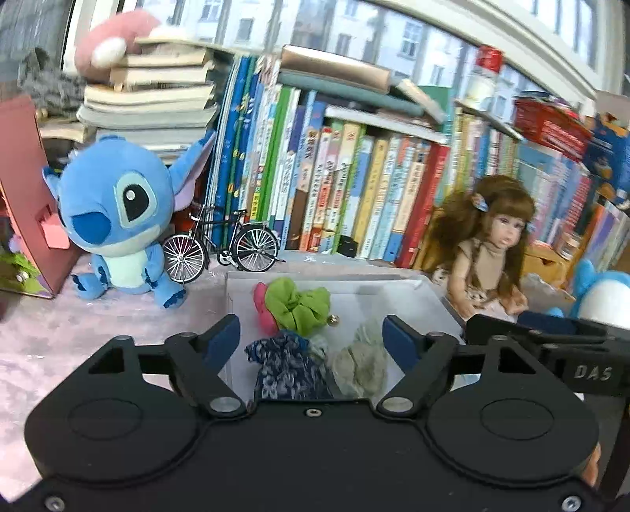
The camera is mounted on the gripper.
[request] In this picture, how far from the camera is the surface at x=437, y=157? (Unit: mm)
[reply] approximately 418 millimeters
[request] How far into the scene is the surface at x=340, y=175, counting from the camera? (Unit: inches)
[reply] approximately 17.3 inches
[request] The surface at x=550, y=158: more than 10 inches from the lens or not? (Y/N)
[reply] Y
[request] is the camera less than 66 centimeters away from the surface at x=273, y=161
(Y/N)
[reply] Y
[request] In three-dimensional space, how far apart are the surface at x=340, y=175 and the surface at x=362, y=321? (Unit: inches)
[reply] approximately 8.6 inches
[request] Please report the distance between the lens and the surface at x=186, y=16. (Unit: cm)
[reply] approximately 47.9 centimeters
